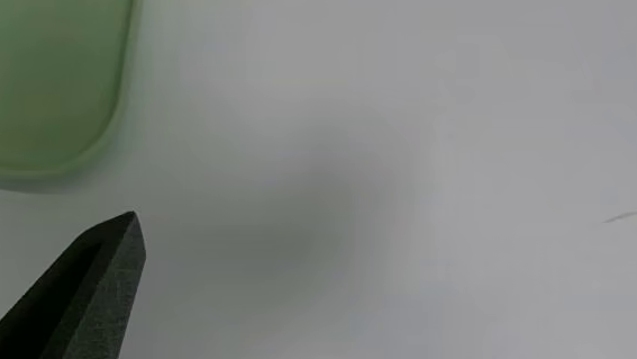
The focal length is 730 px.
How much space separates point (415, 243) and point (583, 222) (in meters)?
0.069

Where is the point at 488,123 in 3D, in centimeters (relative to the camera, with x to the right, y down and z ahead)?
(6.8, -2.2, 29.2)

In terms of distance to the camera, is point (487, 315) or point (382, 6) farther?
point (382, 6)

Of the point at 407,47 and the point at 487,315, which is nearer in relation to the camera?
the point at 487,315

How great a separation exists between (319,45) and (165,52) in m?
0.059

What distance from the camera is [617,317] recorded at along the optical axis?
0.279 meters

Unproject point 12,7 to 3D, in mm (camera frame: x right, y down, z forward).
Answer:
(-113, -63, 287)

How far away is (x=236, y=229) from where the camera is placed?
27.6cm

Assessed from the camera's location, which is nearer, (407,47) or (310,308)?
(310,308)

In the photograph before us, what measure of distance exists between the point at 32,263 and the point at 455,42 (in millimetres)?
183

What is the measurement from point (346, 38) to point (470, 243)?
0.094 metres

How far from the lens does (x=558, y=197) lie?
0.944 feet

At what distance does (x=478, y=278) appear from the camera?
0.914 feet

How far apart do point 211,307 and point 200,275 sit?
0.013 metres

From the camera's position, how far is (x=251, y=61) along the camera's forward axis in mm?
290

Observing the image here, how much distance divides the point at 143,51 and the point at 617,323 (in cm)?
21.2

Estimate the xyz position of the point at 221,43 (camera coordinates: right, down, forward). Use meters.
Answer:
(-0.037, -0.051, 0.291)

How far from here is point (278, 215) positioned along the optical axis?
27.8 cm

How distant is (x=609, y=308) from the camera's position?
0.280 metres

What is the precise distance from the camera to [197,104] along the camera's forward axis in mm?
285

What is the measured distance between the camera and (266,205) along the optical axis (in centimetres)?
27.9
